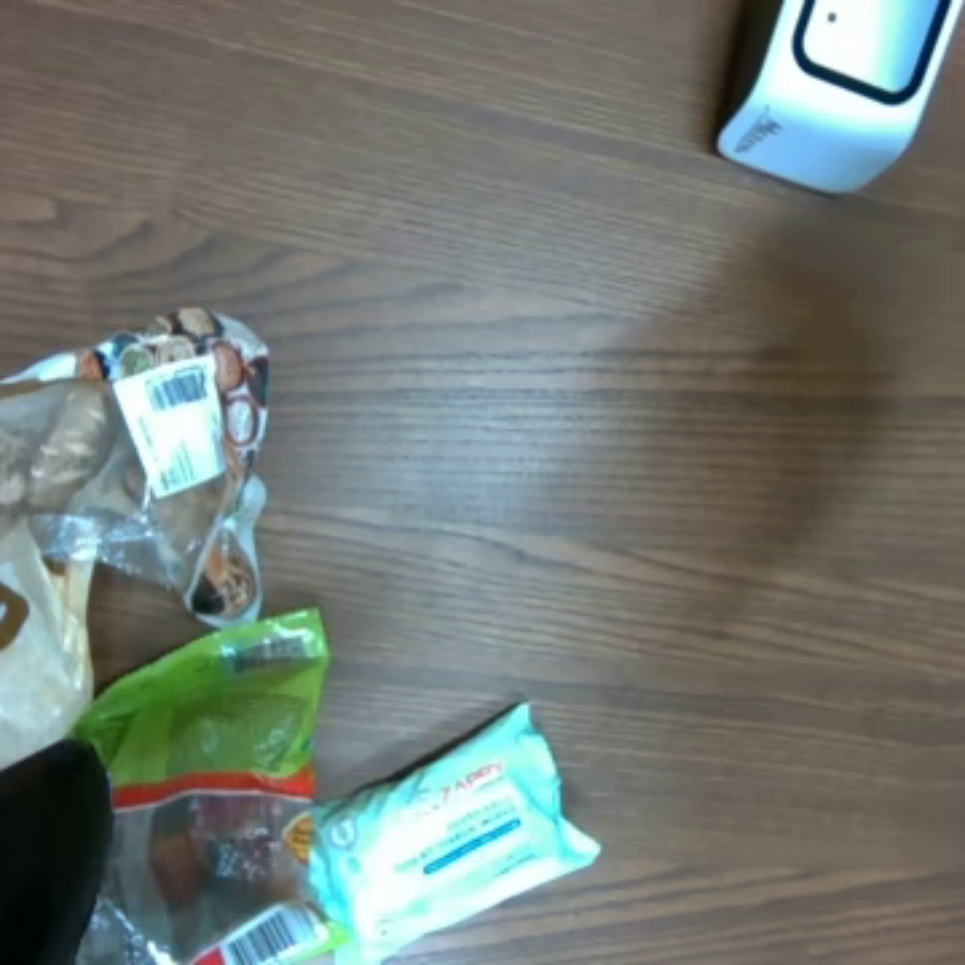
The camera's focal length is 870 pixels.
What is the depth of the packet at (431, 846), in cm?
39.4
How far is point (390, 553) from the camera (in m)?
0.426
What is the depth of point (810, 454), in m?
0.486
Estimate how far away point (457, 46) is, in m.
0.439
